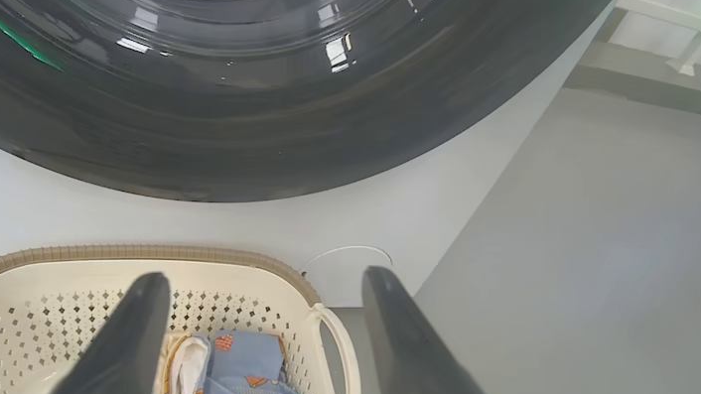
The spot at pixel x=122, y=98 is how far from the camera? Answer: around 11.3 in
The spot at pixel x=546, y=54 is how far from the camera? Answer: around 12.9 in
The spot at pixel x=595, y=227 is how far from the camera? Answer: around 36.9 in
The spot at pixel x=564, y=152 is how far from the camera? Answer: around 44.9 in
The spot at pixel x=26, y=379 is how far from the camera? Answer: around 15.7 in
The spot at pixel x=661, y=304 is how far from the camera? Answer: around 32.6 in
